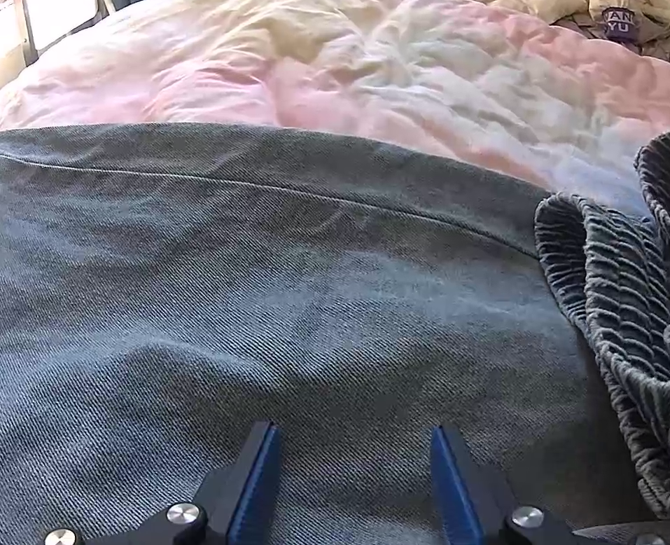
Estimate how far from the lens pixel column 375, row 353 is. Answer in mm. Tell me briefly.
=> Looks like 131 mm.
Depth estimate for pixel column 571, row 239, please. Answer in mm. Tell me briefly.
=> Roughly 161 mm.
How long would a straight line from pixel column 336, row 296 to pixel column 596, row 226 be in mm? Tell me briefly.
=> It's about 95 mm.
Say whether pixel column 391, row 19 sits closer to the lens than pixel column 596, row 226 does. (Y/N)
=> N.
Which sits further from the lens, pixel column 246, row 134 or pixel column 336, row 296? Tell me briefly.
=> Pixel column 246, row 134, I'd say.
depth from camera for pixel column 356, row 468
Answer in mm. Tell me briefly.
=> It's roughly 111 mm from the lens.
